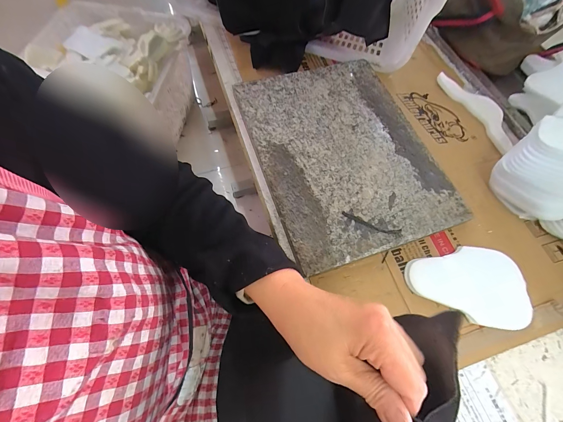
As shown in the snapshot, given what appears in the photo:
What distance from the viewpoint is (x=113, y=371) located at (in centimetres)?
18.3

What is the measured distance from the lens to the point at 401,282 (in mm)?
400

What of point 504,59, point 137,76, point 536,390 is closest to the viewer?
point 536,390

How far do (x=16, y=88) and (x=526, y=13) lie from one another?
81.3cm

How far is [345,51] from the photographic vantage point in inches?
24.48

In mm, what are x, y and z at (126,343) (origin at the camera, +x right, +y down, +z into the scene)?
(-111, 96, 189)

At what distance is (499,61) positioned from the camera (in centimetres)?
61.3

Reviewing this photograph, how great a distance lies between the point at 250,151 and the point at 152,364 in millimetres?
354

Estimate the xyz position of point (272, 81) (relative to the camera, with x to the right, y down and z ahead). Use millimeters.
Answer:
(-19, -265, 537)

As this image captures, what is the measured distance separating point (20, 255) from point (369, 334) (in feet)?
0.69

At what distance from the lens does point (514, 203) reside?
45.3cm

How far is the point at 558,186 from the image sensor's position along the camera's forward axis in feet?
1.32

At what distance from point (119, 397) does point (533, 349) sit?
1.673 feet

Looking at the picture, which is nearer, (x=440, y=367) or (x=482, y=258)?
(x=440, y=367)

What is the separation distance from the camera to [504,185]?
449mm

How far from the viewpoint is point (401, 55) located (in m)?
0.57

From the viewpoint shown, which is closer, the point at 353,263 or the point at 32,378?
the point at 32,378

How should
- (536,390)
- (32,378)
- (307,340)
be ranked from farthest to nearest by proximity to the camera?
(536,390), (307,340), (32,378)

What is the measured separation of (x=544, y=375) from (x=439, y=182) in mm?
302

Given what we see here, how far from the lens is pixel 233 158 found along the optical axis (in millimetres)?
1353

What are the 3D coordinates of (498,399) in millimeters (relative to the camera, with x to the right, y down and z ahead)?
(285, 247, 345)

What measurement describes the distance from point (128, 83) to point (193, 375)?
1.13 m

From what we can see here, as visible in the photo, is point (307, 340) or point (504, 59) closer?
point (307, 340)
